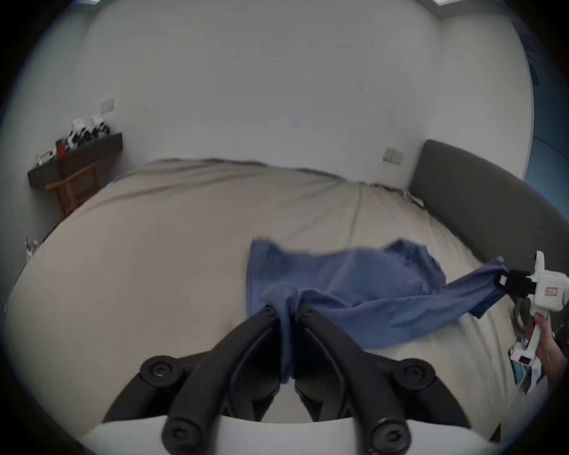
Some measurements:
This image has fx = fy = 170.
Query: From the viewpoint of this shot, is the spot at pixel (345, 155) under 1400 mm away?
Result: Yes.
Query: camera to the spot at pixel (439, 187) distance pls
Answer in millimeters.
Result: The depth is 849 mm.
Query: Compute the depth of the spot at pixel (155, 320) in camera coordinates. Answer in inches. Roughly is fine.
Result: Depth: 8 in.
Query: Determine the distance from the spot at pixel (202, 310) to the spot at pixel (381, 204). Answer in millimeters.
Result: Looks like 909 mm.
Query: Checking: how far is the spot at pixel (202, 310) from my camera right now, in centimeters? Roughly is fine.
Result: Around 26 cm.
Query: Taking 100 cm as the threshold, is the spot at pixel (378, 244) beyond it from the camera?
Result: No.
